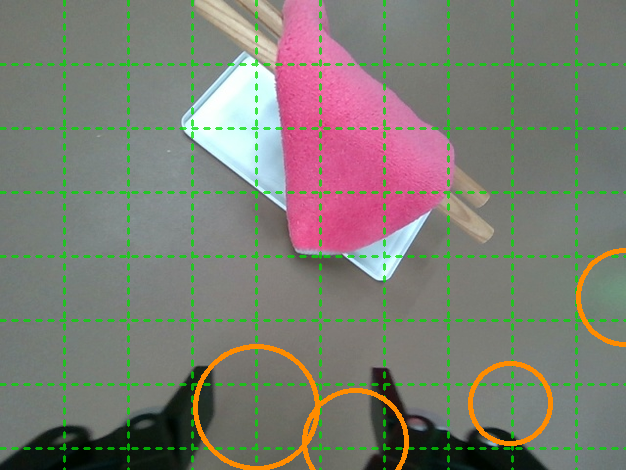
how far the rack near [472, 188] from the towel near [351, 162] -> About 0.107 m.
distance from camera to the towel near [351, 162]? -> Estimated at 0.244 m.
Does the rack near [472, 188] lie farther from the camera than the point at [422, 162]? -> yep
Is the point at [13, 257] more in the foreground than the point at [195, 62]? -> yep
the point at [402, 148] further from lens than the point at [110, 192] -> nope
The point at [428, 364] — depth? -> 0.363 m, roughly.
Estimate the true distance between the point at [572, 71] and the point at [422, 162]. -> About 0.387 m apart.
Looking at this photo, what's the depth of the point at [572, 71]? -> 0.473 m.
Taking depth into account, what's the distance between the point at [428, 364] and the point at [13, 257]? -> About 0.362 m, straight-line.
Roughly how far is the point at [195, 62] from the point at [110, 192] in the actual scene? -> 0.140 m
